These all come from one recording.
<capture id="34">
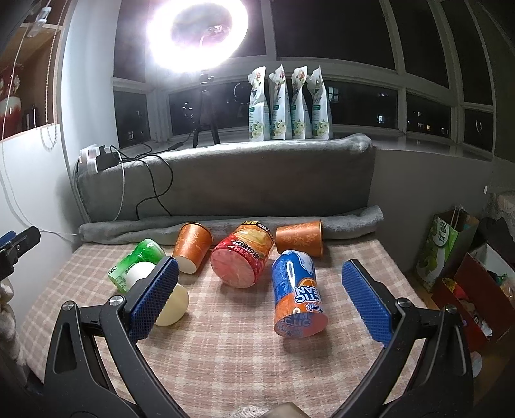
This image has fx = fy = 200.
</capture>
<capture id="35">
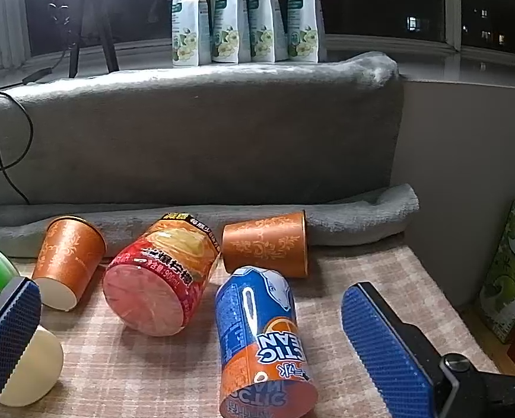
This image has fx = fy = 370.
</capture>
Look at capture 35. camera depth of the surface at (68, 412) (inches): 8.9
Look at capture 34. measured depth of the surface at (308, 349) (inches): 7.6
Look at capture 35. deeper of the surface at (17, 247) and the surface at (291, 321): surface at (17, 247)
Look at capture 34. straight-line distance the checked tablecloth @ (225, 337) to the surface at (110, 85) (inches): 38.6
